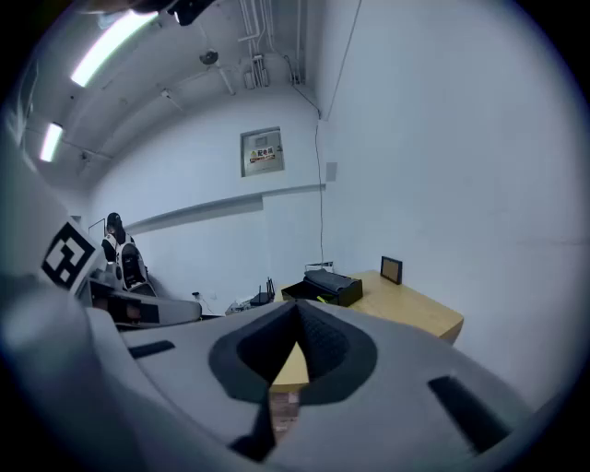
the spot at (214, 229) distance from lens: 58.5 inches
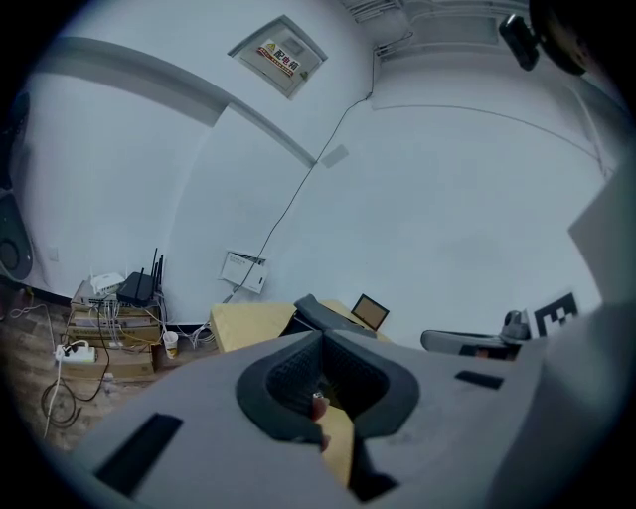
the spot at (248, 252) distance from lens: 37.9 inches
